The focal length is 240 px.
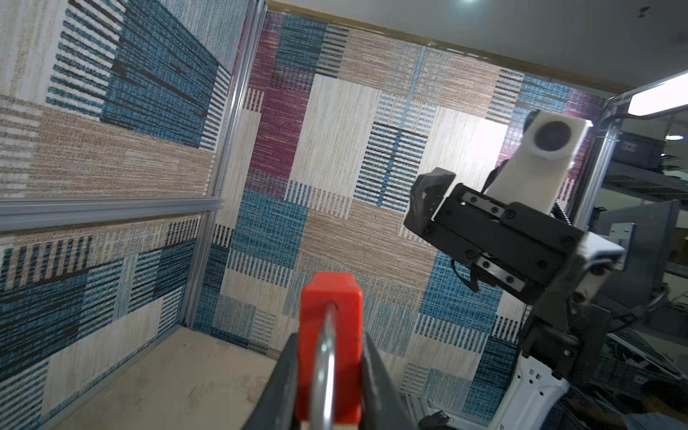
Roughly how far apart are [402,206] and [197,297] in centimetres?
70.4

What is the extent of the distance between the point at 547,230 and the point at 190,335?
851mm

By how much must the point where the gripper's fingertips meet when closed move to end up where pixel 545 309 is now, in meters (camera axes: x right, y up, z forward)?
(0.146, -0.013, 0.068)

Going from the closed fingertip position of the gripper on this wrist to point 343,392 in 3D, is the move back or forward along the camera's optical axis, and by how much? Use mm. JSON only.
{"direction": "back", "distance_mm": 17}

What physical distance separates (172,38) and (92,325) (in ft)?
1.851

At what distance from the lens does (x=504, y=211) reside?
20.9 centimetres

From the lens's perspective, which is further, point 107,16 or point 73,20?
point 107,16

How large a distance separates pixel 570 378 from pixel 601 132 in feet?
2.029

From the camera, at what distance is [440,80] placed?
67.3 cm

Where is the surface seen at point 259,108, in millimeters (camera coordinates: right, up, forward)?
(-215, 282, 732)

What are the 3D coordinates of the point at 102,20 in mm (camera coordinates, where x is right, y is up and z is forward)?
(-333, 257, 352)

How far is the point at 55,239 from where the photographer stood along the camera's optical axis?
0.386 meters

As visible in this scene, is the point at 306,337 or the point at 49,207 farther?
the point at 49,207

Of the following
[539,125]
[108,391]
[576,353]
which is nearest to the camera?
[539,125]

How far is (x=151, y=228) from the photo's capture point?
57.2 cm

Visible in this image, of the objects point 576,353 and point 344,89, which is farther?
point 344,89

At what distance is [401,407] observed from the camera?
0.061 m

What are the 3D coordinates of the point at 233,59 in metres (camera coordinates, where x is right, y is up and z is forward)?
(-0.274, 0.393, 0.687)

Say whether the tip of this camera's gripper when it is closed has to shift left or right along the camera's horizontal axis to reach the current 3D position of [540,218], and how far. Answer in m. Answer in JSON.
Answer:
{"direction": "right", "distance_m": 0.170}

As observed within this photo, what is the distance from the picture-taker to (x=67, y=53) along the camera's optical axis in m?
0.326

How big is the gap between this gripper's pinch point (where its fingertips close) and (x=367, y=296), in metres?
0.681

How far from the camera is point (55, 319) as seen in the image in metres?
0.419

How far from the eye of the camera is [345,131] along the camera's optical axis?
2.324 ft

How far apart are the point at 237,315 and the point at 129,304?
30.0 centimetres

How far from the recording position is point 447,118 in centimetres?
67.9

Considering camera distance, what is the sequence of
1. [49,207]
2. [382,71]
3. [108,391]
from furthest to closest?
[382,71], [108,391], [49,207]

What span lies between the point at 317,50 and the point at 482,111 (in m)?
0.496
